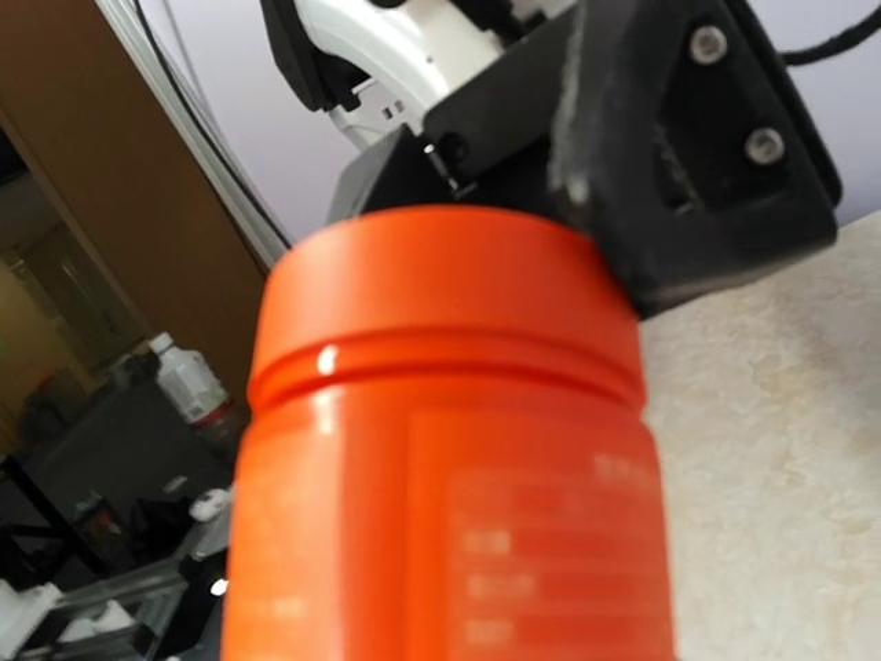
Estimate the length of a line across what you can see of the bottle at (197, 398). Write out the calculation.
True span: about 7.0 cm
Edges: (179, 412), (220, 382)
Span in the image = sqrt((220 - 179)^2 + (412 - 382)^2) = 51 px
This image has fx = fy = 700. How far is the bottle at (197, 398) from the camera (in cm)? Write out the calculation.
Distance = focal length * true span / span in the image = 700 * 7.0 / 51 = 96.1 cm
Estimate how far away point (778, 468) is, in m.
0.437
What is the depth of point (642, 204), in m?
0.087
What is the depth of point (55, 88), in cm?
127.2
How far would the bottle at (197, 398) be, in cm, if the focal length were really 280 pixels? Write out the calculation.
Distance = focal length * true span / span in the image = 280 * 7.0 / 51 = 38.4 cm
